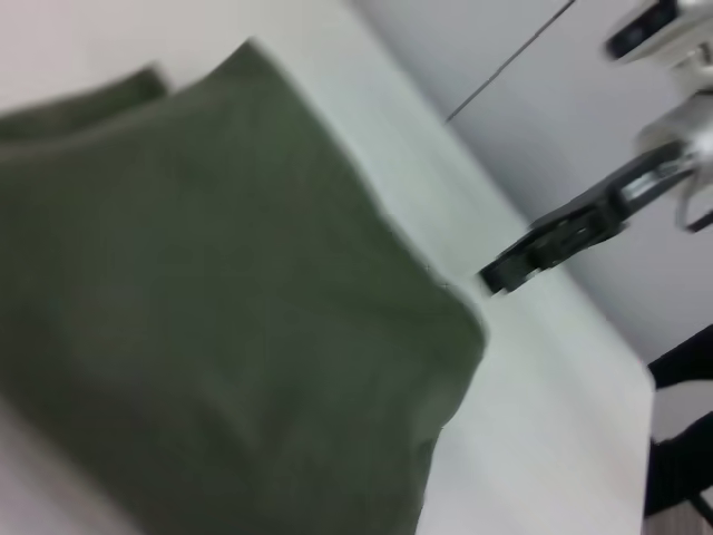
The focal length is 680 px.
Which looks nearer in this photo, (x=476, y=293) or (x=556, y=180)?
(x=476, y=293)

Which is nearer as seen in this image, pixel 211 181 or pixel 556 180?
pixel 211 181

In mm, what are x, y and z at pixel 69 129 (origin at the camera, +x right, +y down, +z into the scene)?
(-130, -66, 319)

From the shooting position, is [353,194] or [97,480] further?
[353,194]

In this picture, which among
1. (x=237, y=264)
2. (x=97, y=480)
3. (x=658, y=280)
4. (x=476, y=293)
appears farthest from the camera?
(x=658, y=280)

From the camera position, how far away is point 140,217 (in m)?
0.259

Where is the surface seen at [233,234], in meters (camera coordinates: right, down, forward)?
(-0.050, -0.016, 0.294)

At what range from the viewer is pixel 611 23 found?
2.423 ft

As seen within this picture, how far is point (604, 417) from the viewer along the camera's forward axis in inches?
23.00

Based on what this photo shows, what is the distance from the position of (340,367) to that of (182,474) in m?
0.094

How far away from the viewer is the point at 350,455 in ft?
0.853

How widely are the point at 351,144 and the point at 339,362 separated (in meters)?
0.316

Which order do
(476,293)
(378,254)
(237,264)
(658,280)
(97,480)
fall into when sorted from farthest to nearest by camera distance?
(658,280), (476,293), (378,254), (237,264), (97,480)

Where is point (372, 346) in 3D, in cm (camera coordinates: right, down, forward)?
(1.1, 3.6, 32.4)

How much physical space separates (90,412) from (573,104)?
692mm

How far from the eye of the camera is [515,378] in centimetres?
50.9

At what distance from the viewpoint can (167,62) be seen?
0.433m

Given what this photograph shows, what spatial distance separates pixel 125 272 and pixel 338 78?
458 mm

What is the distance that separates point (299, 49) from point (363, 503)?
474mm

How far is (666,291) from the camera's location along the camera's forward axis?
2.520 feet

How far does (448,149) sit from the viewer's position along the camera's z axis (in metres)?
0.777

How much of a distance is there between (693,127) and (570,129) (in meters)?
0.412

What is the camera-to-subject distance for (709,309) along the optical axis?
29.63 inches
